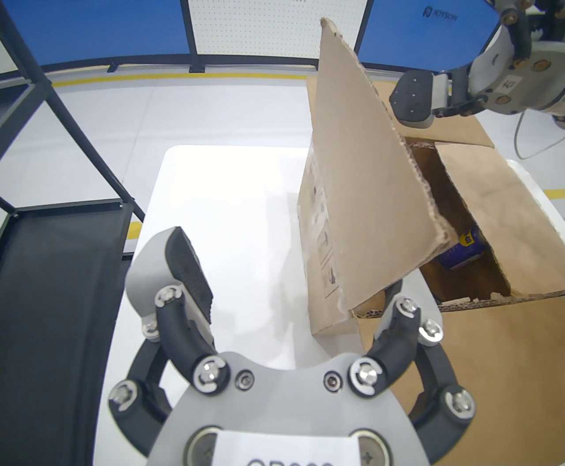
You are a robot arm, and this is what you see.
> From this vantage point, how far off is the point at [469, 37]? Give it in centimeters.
184.7 cm
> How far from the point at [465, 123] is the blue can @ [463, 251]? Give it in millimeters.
212 mm
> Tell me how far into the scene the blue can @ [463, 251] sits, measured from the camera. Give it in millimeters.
325 mm
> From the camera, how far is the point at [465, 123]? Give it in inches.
12.9 in
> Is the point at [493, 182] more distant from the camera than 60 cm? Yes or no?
No
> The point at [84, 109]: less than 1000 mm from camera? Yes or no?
No
